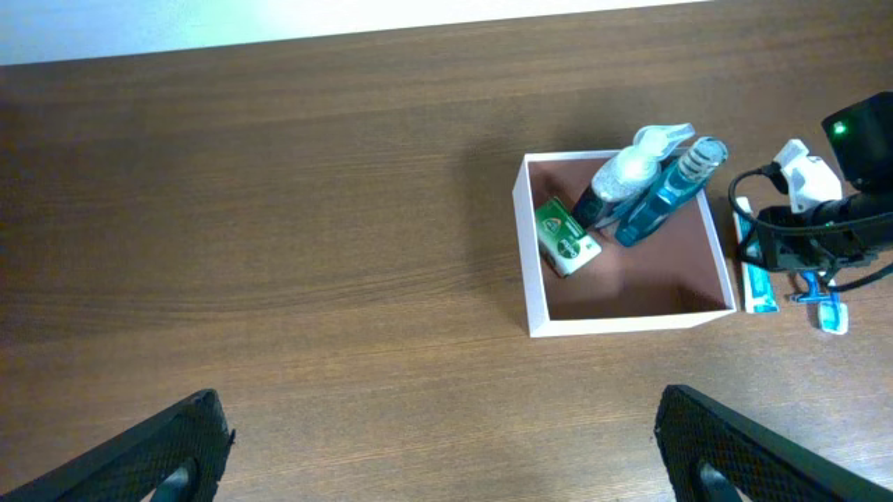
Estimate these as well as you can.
**What's the minimum gripper opening that fits around the teal bottle?
A) 0.022m
B) 0.013m
C) 0.035m**
C)

